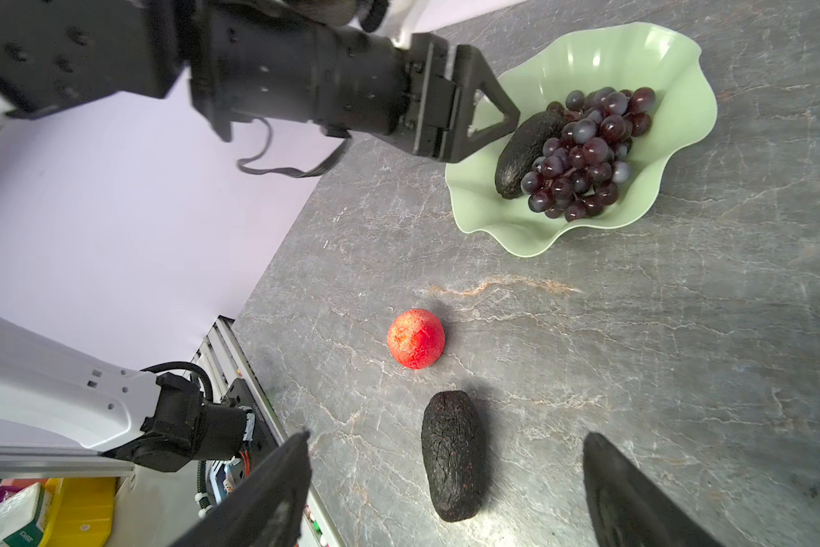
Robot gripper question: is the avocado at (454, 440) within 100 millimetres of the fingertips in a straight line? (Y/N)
N
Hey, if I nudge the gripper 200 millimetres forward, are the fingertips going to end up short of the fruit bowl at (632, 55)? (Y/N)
Y
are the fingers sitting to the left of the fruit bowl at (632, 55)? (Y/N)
Y
